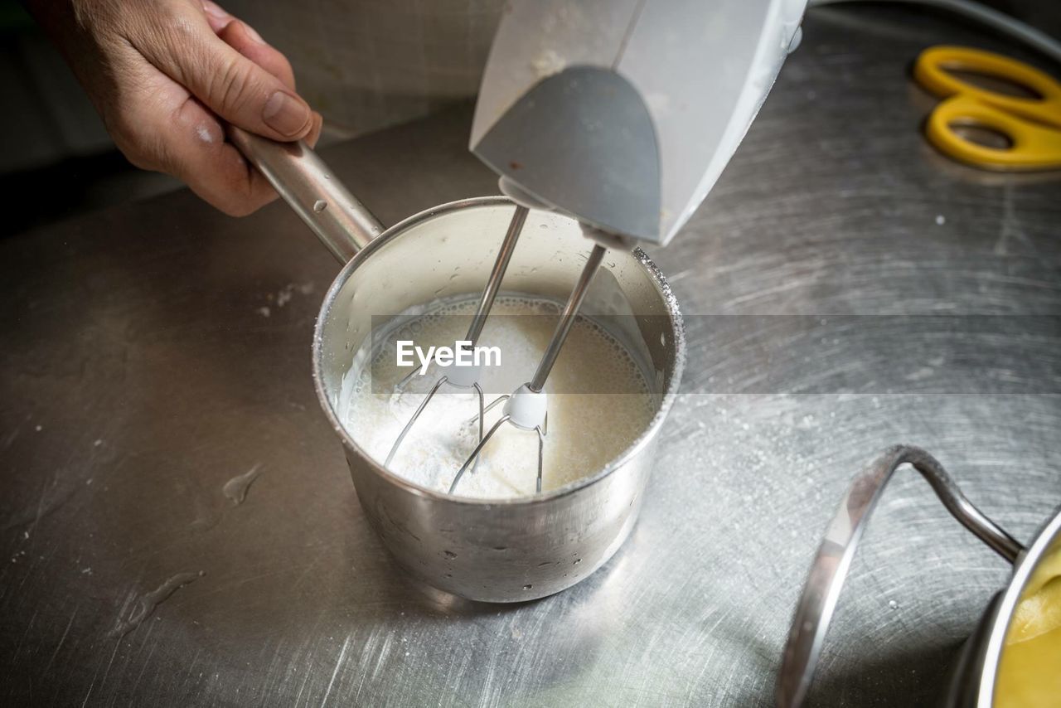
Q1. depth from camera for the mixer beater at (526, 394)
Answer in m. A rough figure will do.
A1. roughly 0.45 metres

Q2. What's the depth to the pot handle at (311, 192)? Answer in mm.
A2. roughly 479 millimetres

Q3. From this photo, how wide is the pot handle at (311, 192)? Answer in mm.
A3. roughly 23 millimetres

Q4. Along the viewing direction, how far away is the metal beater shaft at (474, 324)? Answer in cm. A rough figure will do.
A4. roughly 46 centimetres

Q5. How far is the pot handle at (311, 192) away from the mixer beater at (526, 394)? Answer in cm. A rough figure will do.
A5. roughly 13 centimetres

